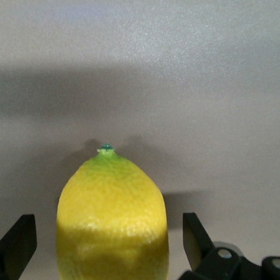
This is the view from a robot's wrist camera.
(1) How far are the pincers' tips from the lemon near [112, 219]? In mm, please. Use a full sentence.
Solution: The straight-line distance between the gripper tips and the lemon near [112, 219] is 61 mm.
